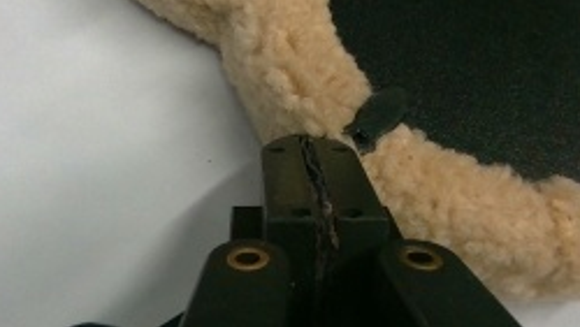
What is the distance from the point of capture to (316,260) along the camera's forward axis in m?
0.079

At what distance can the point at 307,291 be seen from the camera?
8.0 centimetres

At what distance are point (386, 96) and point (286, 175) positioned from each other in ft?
0.120

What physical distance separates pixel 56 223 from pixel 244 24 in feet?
0.200

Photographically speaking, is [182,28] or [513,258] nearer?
[513,258]

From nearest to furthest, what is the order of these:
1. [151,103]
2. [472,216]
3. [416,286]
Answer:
[416,286] < [472,216] < [151,103]

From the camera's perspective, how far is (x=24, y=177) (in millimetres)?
110

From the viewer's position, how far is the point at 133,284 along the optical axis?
104 millimetres

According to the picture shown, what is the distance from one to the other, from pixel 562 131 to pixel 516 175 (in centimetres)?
2.3

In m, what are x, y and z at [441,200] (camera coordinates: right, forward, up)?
(0.030, 0.103, -0.007)

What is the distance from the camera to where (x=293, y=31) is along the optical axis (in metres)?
0.115

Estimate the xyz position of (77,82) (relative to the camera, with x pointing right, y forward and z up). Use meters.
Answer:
(-0.054, 0.126, 0.021)

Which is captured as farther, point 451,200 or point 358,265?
point 451,200

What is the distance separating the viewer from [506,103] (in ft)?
0.425

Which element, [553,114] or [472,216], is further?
[553,114]

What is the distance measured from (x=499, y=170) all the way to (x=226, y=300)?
0.074 meters

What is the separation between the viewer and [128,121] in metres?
0.123

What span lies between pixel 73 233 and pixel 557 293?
0.102 m

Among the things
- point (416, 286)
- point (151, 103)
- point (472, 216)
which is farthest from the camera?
point (151, 103)

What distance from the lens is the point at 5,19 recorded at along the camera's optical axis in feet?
0.429

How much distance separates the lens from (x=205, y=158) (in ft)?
0.401

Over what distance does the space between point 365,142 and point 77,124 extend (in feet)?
0.226

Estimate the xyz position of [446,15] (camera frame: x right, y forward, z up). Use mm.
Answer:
(44, 146, 42)
